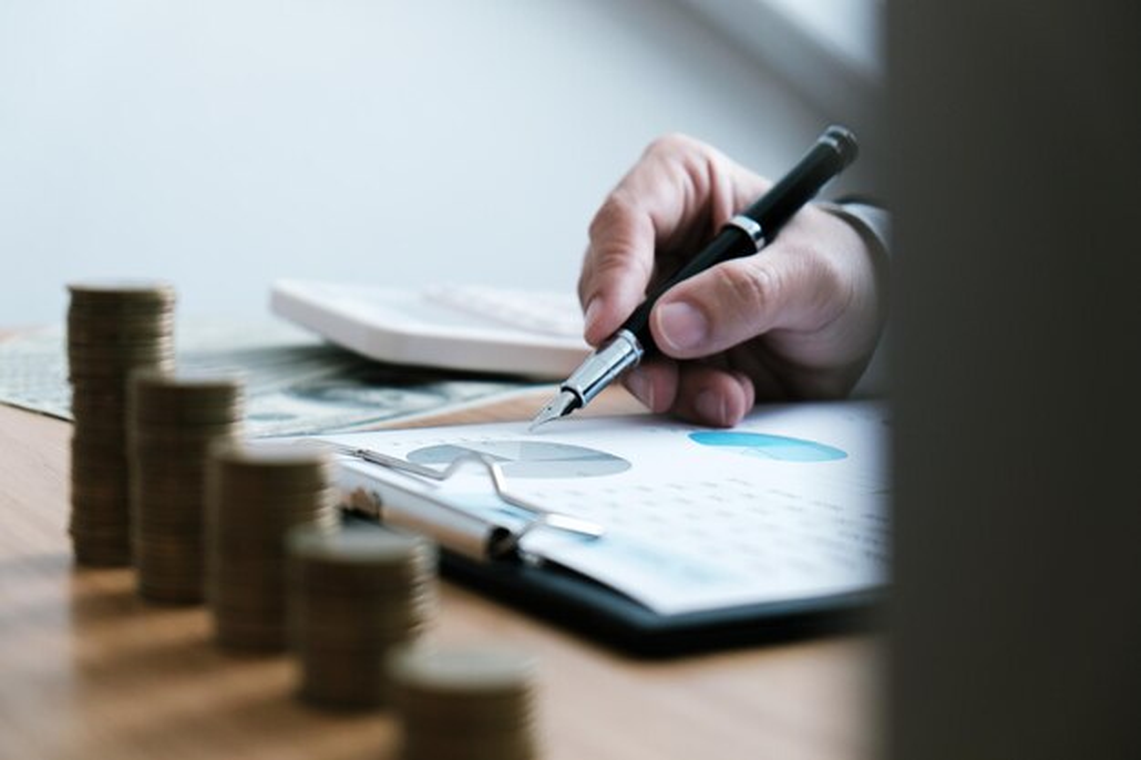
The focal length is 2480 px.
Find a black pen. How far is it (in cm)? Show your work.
Pixel: (713, 254)
Opposite edges: (531, 429), (852, 133)
Apparent size = √((852 - 531)² + (429 - 133)²) = 437 px
Actual size ≈ 15.3 cm
Distance = focal length · actual size / apparent size = 2480 · 15.3 / 437 = 86.8 cm
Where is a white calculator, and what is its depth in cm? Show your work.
Pixel: (442, 325)
Opposite edges: (270, 303), (587, 347)
Apparent size = √((587 - 270)² + (347 - 303)²) = 320 px
Actual size ≈ 13.0 cm
Distance = focal length · actual size / apparent size = 2480 · 13.0 / 320 = 100.8 cm
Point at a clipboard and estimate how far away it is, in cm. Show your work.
Pixel: (562, 582)
Opposite edges: (343, 489), (868, 626)
Apparent size = √((868 - 343)² + (626 - 489)²) = 543 px
Actual size ≈ 12.7 cm
Distance = focal length · actual size / apparent size = 2480 · 12.7 / 543 = 58.0 cm
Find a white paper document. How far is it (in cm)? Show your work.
Pixel: (668, 502)
Opposite edges: (345, 480), (886, 513)
Apparent size = √((886 - 345)² + (513 - 480)²) = 542 px
Actual size ≈ 14.3 cm
Distance = focal length · actual size / apparent size = 2480 · 14.3 / 542 = 65.4 cm
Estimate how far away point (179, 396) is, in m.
0.569
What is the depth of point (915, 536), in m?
0.425
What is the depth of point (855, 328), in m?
0.904
